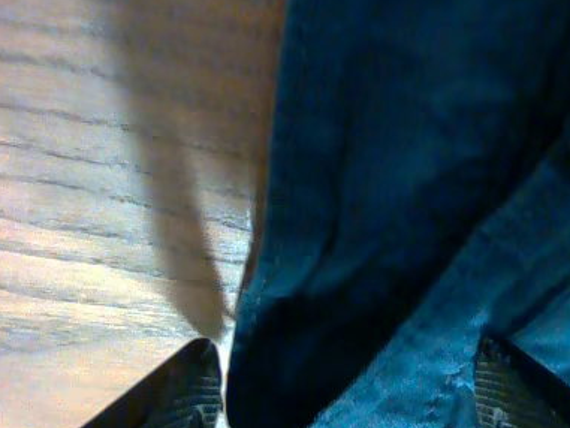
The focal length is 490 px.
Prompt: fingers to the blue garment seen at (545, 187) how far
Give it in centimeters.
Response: 5.0 centimetres

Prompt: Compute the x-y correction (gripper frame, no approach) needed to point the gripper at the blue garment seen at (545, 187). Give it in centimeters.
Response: 3.6 centimetres right; 3.5 centimetres up

